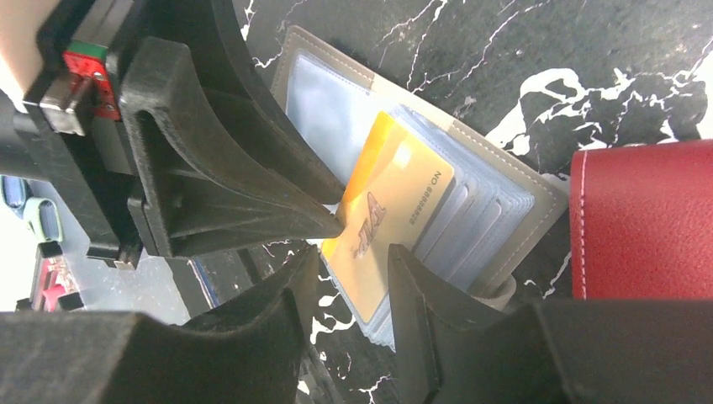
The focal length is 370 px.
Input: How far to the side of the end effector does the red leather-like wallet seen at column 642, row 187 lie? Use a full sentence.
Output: The left/right displacement of the red leather-like wallet seen at column 642, row 187 relative to the tool tip is 8.2 cm to the right.
